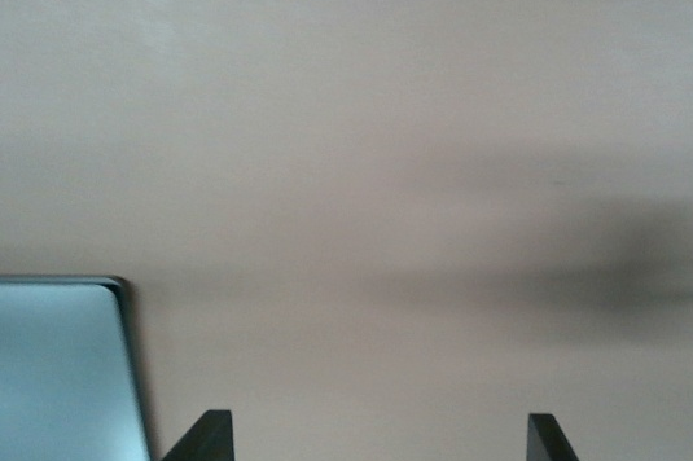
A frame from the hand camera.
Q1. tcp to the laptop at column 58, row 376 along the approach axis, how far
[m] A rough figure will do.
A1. approx. 0.23 metres

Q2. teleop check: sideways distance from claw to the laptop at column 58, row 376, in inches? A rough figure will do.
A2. left: 11 inches

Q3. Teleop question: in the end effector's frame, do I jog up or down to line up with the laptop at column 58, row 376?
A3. down

